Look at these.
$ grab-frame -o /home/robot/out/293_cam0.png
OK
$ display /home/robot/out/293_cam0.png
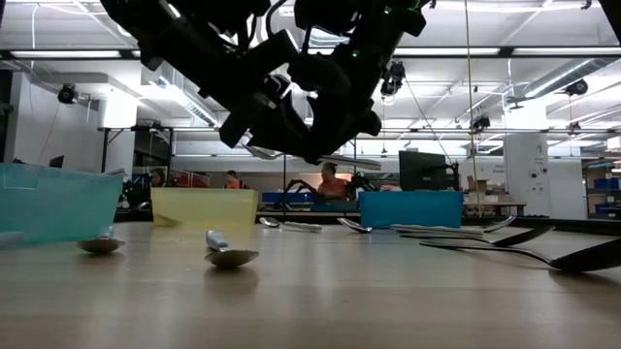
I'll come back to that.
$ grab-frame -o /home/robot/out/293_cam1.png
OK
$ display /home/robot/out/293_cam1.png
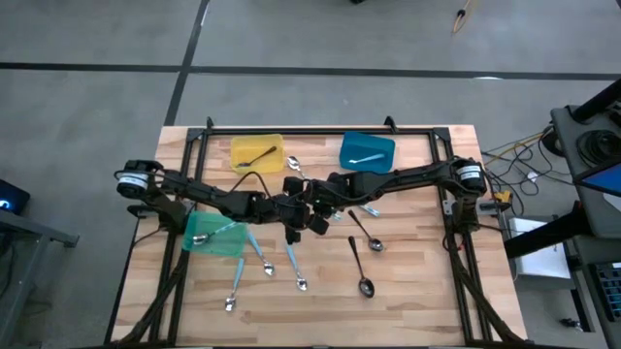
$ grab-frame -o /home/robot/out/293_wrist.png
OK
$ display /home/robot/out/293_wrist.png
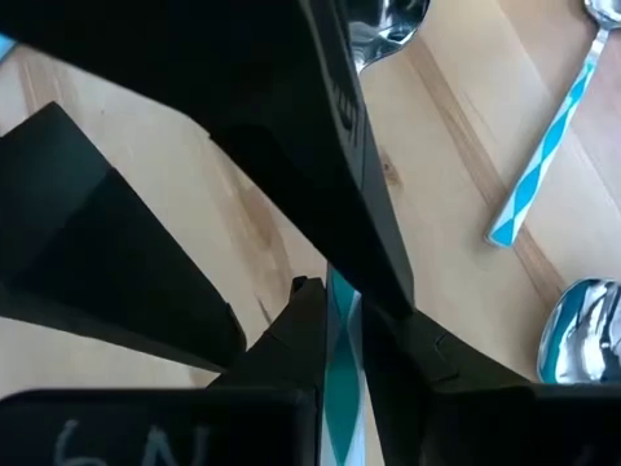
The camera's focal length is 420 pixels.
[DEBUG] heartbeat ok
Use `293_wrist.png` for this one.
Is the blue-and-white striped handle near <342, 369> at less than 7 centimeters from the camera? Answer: no
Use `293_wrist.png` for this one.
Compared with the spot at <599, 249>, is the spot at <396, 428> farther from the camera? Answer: no
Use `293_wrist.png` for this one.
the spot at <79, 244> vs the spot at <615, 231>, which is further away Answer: The spot at <615, 231> is the more distant one.
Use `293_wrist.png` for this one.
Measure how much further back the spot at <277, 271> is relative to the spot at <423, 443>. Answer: By about 13.5 centimeters.
